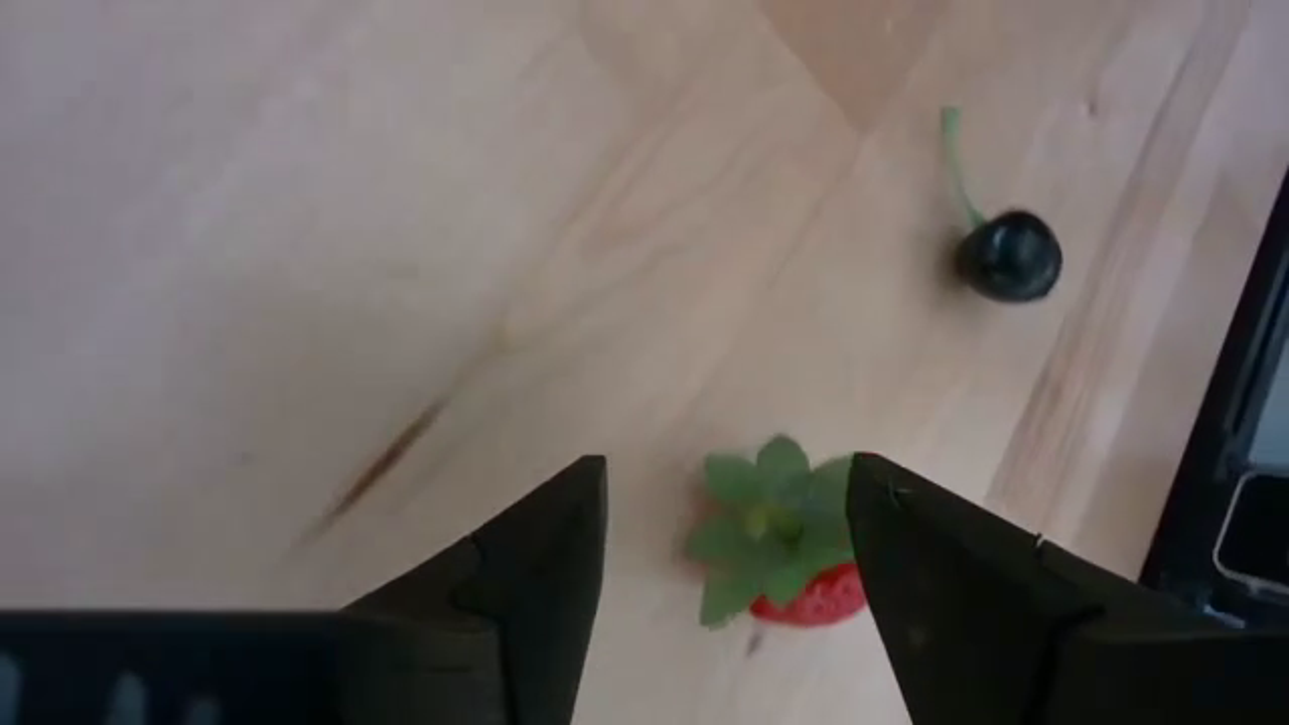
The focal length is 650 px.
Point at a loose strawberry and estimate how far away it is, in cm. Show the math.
Pixel: (784, 548)
Edge pixels: (763, 445), (778, 623)
Size in the image = √((778 − 763)² + (623 − 445)²) = 179 px
Actual size ≈ 3.7 cm
Distance = focal length × actual size / size in the image = 650 × 3.7 / 179 = 13.4 cm
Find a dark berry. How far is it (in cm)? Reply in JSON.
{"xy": [1008, 256], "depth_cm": 16.0}
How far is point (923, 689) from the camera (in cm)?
8.1
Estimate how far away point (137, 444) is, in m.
0.090
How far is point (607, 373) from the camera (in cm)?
12.5
